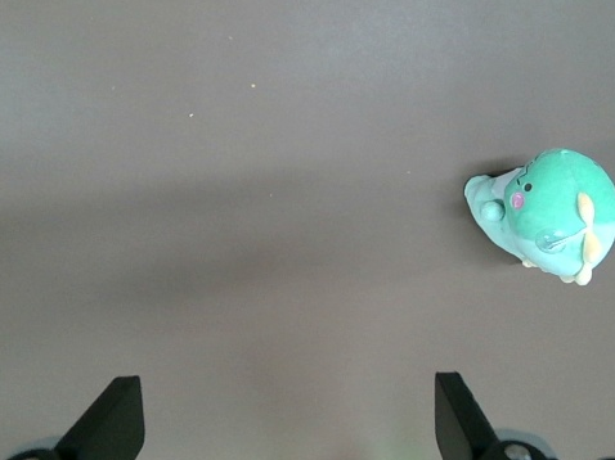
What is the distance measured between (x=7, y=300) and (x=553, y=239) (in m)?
0.669

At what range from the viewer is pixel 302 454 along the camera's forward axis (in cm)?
72.5

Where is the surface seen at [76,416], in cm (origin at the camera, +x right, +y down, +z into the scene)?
(-32.3, 26.1, 71.7)

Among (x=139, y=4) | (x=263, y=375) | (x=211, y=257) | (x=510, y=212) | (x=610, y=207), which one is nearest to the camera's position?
(x=610, y=207)

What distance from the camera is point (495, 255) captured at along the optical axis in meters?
0.638

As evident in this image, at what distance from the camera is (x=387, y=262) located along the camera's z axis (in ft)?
2.116

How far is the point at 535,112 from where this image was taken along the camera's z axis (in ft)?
1.931

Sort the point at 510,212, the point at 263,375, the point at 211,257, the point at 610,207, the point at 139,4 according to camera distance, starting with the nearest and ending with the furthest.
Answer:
the point at 610,207 < the point at 510,212 < the point at 139,4 < the point at 211,257 < the point at 263,375

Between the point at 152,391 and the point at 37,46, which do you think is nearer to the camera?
the point at 37,46

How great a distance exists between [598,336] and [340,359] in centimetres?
35.1

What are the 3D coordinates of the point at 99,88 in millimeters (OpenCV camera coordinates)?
(-250, -171, 595)

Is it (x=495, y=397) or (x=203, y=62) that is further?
(x=495, y=397)

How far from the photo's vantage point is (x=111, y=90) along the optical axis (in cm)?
59.6

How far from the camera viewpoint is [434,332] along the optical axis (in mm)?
669

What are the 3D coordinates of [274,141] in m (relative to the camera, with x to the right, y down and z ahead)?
(-0.040, -0.108, 0.608)

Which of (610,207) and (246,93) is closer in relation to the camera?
(610,207)

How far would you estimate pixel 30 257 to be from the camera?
656 millimetres

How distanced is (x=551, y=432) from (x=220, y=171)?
0.585 meters

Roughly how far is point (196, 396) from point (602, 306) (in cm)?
56.4

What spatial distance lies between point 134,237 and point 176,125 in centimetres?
15.5

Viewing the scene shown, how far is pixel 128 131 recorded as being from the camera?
0.609 m

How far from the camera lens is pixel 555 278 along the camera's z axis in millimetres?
645

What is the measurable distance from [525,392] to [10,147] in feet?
2.457
